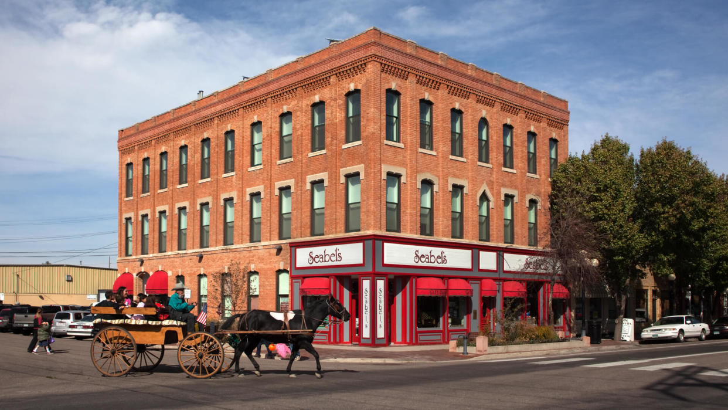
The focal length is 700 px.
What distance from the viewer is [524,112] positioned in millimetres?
39625

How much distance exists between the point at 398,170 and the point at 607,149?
14.8m

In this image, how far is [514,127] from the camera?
128ft

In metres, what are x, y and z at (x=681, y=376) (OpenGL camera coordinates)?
(8.06, -4.34, -17.80)

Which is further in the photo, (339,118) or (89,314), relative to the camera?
(89,314)

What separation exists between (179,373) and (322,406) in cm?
721

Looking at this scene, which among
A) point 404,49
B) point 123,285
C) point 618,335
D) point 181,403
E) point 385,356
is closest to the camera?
point 181,403

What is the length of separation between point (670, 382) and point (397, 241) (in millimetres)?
16121

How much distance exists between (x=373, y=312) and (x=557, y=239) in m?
13.0

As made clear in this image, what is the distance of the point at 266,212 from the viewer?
121ft

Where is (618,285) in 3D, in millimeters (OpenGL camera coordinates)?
(14420, -4557, -39844)

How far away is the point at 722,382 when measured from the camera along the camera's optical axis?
16.7 metres

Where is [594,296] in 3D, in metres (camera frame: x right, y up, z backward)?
(14.36, -5.71, -43.81)

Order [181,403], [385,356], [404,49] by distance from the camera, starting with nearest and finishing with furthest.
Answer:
[181,403], [385,356], [404,49]

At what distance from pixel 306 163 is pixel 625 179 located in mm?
17467

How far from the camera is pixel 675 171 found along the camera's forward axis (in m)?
37.2

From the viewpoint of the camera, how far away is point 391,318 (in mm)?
31703

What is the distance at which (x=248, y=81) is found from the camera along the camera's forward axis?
38688 millimetres

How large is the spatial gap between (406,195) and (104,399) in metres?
20.6

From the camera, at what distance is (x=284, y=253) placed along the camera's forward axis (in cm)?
3544

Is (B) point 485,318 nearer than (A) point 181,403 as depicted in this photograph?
No

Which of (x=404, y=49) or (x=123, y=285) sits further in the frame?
(x=123, y=285)

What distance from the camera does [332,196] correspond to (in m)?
32.9
